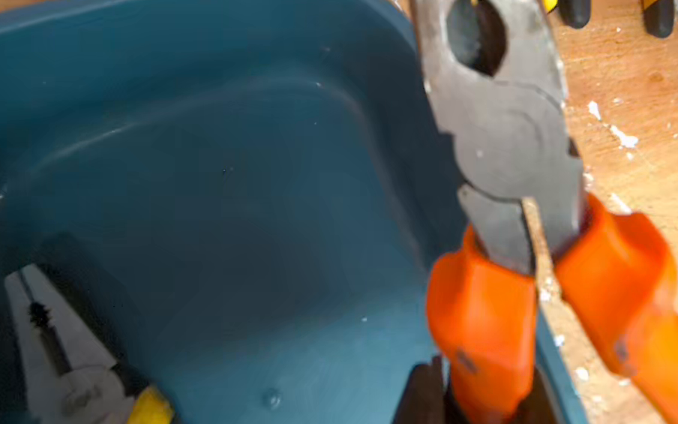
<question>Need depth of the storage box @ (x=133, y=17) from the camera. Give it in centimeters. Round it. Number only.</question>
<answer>16</answer>
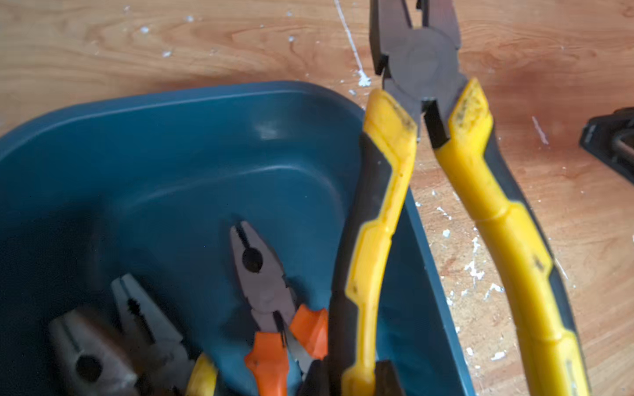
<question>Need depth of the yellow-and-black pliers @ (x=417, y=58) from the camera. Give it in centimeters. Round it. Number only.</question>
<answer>8</answer>
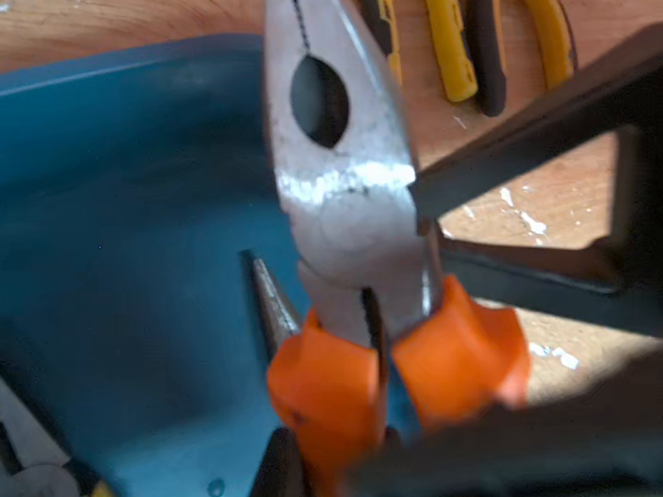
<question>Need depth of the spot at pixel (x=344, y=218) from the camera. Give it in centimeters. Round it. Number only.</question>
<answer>8</answer>
